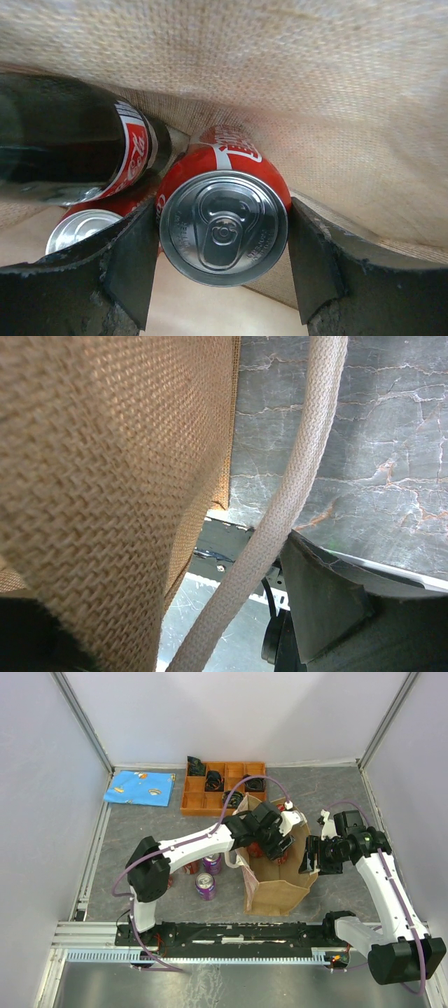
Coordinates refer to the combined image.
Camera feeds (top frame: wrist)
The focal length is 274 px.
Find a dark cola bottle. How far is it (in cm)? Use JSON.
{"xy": [63, 154], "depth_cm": 9.6}
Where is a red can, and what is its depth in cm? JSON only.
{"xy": [224, 228], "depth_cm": 11.5}
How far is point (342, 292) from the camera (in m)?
0.072
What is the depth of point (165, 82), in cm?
11.3
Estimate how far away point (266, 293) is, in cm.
28.1
